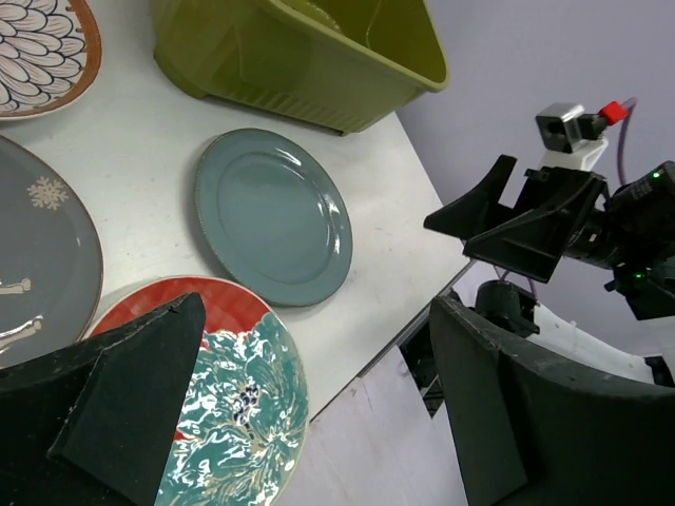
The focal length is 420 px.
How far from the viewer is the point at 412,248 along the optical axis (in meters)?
0.686

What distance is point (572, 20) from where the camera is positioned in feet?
2.115

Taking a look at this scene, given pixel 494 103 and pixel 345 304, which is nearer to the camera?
pixel 345 304

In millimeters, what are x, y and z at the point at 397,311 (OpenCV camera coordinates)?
(98, 79, 603)

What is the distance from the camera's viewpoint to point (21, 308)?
289 millimetres

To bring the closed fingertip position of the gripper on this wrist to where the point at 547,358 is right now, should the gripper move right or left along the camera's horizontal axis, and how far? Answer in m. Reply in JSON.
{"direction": "right", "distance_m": 0.051}

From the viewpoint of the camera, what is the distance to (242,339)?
40.1cm

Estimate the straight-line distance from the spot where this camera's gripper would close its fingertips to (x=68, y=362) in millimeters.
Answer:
81

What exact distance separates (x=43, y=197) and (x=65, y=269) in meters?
0.059

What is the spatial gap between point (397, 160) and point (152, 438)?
69.4 centimetres

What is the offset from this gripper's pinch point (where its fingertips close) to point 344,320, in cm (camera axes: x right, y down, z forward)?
(2.4, 6.4, 37.2)

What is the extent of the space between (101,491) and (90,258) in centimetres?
27.6

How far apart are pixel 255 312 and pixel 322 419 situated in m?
0.143

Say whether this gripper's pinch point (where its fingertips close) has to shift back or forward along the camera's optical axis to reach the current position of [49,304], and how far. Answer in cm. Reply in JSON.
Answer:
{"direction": "forward", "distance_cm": 14.9}

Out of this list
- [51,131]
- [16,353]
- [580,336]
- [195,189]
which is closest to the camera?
[16,353]

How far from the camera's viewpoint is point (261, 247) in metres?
0.468

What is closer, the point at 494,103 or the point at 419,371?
the point at 419,371

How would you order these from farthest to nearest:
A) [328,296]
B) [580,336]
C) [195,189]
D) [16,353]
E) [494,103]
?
1. [494,103]
2. [580,336]
3. [328,296]
4. [195,189]
5. [16,353]

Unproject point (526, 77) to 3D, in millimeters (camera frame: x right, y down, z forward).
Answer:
(339, -309, 705)

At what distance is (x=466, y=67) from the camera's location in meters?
0.753

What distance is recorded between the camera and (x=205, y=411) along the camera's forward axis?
35.8cm

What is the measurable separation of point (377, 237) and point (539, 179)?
10.40 inches

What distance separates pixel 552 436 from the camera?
0.218ft

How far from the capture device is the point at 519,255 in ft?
1.198

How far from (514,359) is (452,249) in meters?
0.727

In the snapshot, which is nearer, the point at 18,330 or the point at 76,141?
the point at 18,330

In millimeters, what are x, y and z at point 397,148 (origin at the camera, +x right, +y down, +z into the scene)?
(124, -200, 760)
